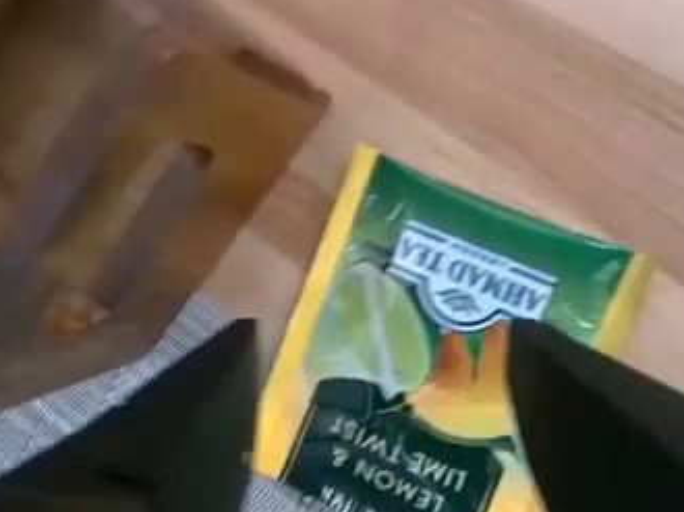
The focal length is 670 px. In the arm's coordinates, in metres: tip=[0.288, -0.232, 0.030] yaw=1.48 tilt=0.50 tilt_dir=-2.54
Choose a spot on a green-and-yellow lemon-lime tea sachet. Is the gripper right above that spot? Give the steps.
Green-and-yellow lemon-lime tea sachet: at (440, 367)
Going straight down, the gripper lands at: (440, 317)
Error right in the picture ≈ 0.000 m
Error up in the picture ≈ -0.011 m
Picture right, in the arm's axes = (cos(yaw), sin(yaw)) = (cos(1.48), sin(1.48)) = (0.091, 0.996)
Picture up, in the arm's axes = (-sin(yaw), cos(yaw)) = (-0.996, 0.091)
Move = error right × picture right + error up × picture up = 0.000 × (0.091, 0.996) + (-0.011) × (-0.996, 0.091) = (0.011, -0.001) m
New position = tip + move = (0.288, -0.232) + (0.011, -0.001) = (0.299, -0.233) m
Distance to move = √(0.011² + (-0.001)²) = 0.011 m
Lined up (within 0.02 m)? 0.011 < 0.02, so yes
